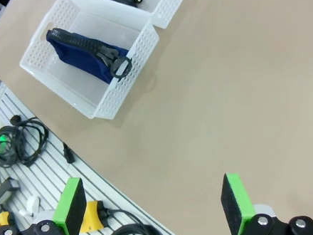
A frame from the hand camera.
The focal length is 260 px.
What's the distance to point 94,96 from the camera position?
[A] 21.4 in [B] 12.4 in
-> [A]
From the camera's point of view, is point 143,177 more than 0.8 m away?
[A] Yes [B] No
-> [B]
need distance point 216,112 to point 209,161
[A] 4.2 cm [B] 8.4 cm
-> [B]
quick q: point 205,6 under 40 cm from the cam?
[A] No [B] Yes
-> [A]
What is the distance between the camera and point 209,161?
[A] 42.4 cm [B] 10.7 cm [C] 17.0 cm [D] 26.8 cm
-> [A]
